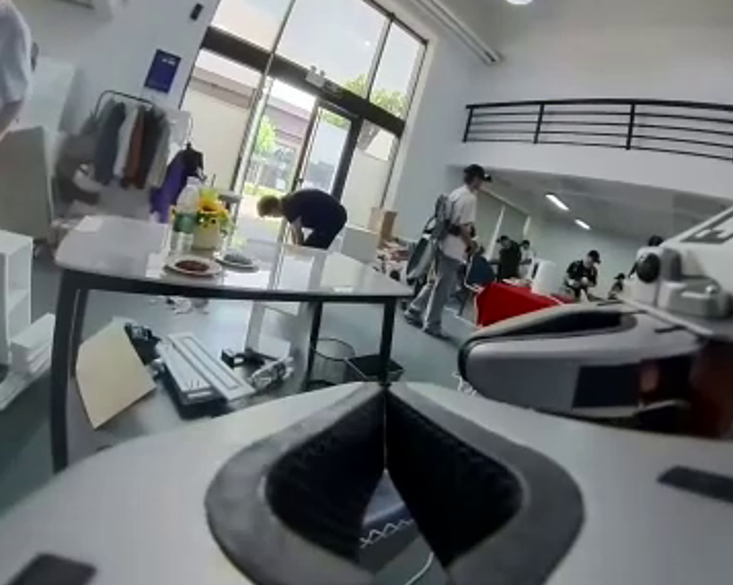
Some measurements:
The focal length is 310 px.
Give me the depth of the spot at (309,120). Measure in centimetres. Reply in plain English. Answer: Roughly 408 cm from the viewpoint.
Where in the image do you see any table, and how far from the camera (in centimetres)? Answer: (233,269), 89 cm
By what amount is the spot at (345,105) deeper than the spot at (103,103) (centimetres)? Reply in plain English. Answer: Depth difference is 195 cm.
